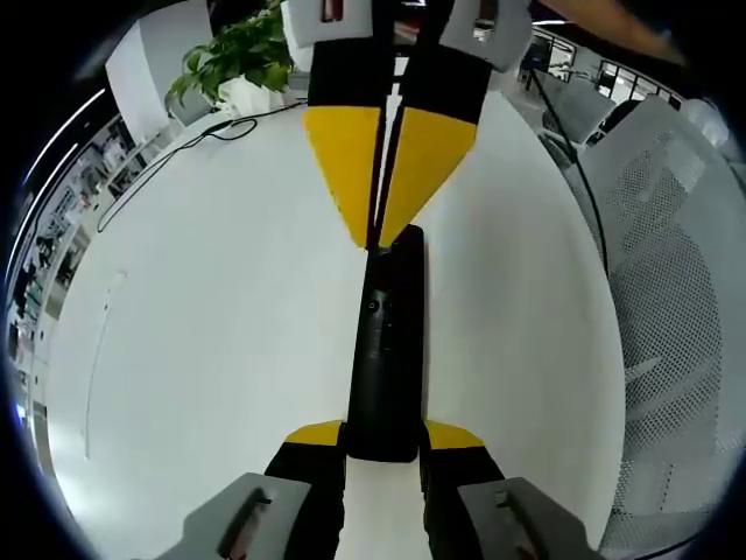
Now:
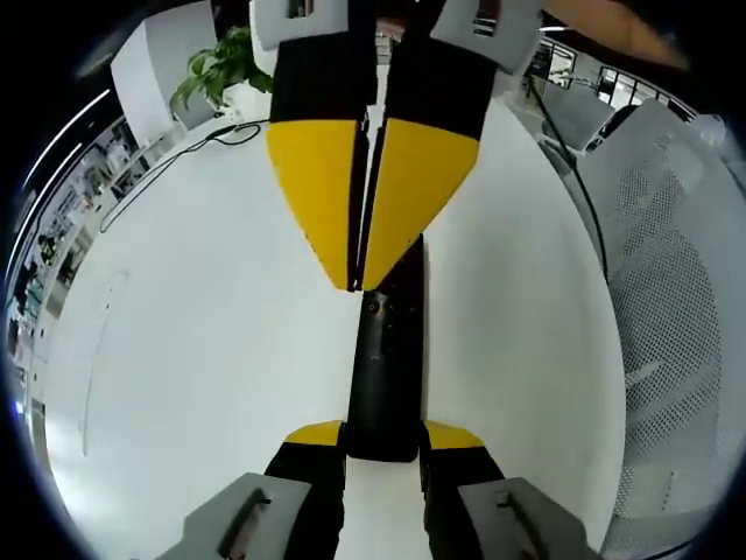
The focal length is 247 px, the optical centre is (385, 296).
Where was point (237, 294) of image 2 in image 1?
[233, 293]
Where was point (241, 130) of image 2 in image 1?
[238, 124]
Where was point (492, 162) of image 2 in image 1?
[492, 155]
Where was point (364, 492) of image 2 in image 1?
[364, 493]
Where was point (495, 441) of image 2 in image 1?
[495, 441]
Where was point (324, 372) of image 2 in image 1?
[322, 373]
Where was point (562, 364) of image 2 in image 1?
[563, 362]
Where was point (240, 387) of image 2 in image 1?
[239, 389]
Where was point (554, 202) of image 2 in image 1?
[555, 195]
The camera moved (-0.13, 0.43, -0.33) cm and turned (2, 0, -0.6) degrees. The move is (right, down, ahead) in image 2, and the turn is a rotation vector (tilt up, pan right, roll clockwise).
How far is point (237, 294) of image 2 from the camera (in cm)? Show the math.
In image 1: (233, 293)
Lens distortion: too large to triangulate
Estimated depth: about 17.3 cm
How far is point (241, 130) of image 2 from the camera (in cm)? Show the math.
In image 1: (238, 124)
Lens distortion: too large to triangulate
Estimated depth: about 41.2 cm
